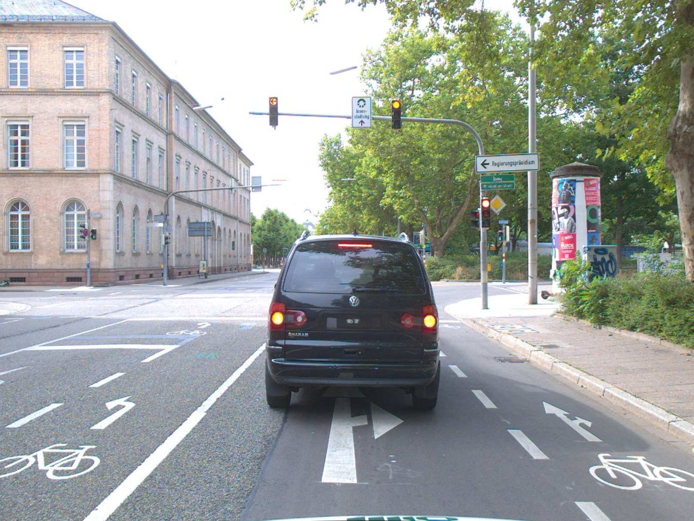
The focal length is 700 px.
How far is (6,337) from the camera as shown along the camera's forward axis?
563 inches

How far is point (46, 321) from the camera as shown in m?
18.0

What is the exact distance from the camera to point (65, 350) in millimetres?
11765

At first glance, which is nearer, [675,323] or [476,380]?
[476,380]

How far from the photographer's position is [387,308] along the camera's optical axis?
647cm

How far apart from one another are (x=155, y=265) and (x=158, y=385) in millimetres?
40344

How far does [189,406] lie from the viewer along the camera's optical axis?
720 centimetres

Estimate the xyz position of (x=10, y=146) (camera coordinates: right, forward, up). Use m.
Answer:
(-18.36, 38.68, 5.92)

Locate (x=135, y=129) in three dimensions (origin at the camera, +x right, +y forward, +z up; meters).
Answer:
(-12.94, 43.27, 7.66)

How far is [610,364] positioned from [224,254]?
210 ft

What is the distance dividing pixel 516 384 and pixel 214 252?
6068 centimetres

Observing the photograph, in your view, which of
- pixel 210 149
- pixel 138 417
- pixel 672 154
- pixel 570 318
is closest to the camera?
pixel 138 417

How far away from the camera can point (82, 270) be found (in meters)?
38.5

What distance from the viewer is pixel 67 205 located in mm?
38538

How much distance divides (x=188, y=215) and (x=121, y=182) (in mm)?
15556

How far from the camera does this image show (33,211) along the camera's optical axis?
3846 centimetres

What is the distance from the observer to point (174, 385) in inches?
329

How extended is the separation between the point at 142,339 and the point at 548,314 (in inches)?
375

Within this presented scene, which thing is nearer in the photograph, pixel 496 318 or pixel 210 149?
pixel 496 318

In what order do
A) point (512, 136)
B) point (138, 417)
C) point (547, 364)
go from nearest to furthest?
point (138, 417) → point (547, 364) → point (512, 136)

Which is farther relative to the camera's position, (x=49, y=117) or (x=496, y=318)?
(x=49, y=117)

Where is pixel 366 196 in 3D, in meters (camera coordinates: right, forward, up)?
(1.75, 61.83, 5.34)

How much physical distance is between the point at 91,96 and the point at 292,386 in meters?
35.8
